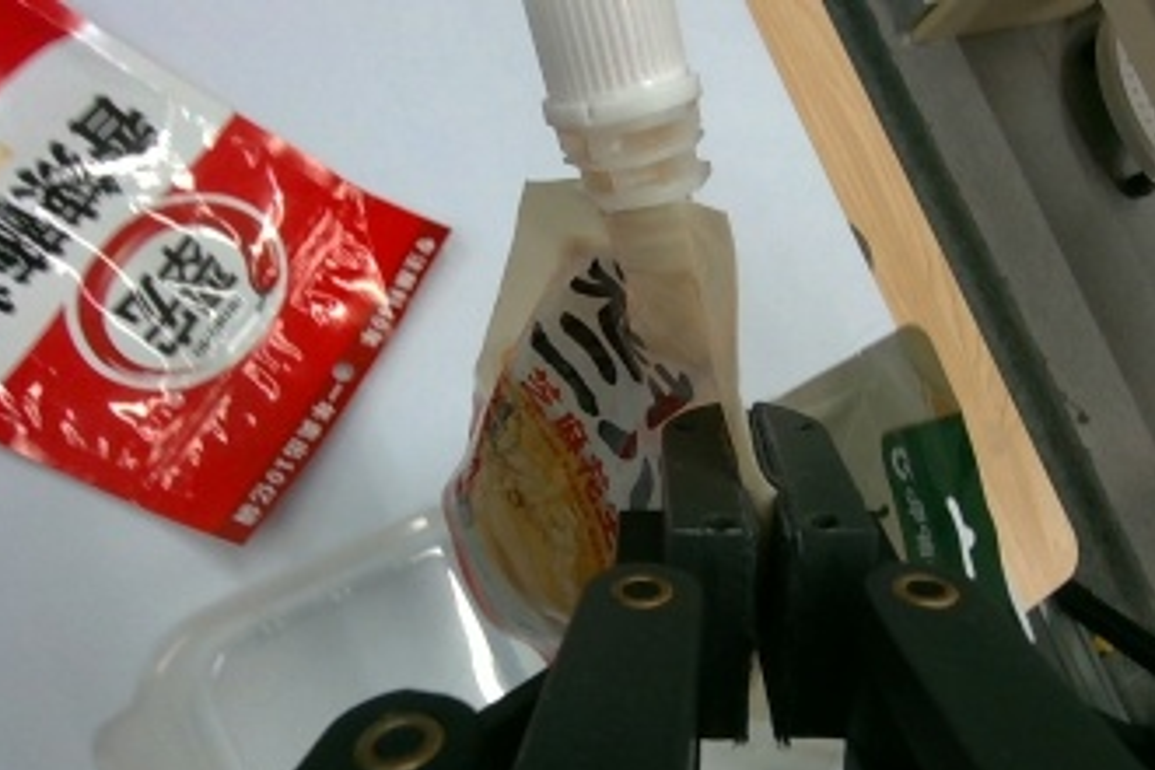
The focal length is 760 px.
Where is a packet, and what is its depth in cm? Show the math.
Pixel: (173, 278)
Edges: (0, 443), (203, 95)
Apparent size = √((203 - 0)² + (443 - 95)²) = 403 px
True size ≈ 15.6 cm
Depth = focal length × true size / apparent size = 760 × 15.6 / 403 = 29.4 cm
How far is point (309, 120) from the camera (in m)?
0.33
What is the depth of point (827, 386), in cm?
27.1
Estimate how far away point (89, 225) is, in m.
0.28
